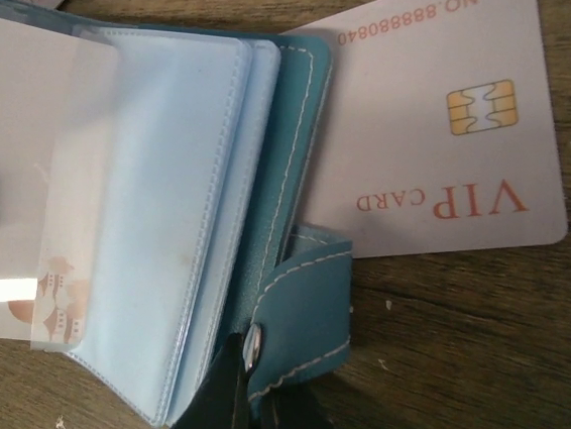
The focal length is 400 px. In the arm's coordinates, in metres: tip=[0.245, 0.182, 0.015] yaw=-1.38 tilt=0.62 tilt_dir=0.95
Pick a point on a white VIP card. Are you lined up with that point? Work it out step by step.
White VIP card: pixel (437, 159)
Spot straight below the gripper: (260, 351)
Error right in the picture: about 0.040 m
Error up in the picture: about 0.045 m
Picture right, in the arm's axes = (cos(yaw), sin(yaw)) = (cos(-1.38), sin(-1.38)) = (0.190, -0.982)
Picture up, in the arm's axes = (-sin(yaw), cos(yaw)) = (0.982, 0.190)
Move = error right * picture right + error up * picture up = 0.040 * (0.190, -0.982) + 0.045 * (0.982, 0.190) = (0.052, -0.031) m
Goal = tip + move = (0.245, 0.182) + (0.052, -0.031) = (0.297, 0.151) m
Distance to move = sqrt(0.052^2 + (-0.031)^2) = 0.061 m
Lined up (within 0.02 m)? 0.061 >= 0.02, so no
